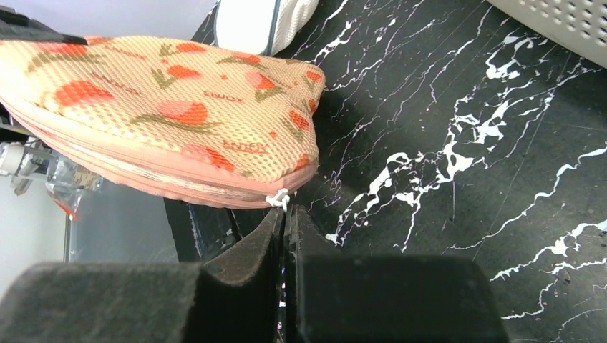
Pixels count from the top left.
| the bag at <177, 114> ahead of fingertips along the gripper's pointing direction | 45 millimeters. |
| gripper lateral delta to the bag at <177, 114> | 56 millimeters to the left. |
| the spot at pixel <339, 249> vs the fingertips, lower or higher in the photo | Lower. |
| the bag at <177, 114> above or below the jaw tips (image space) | Above. |
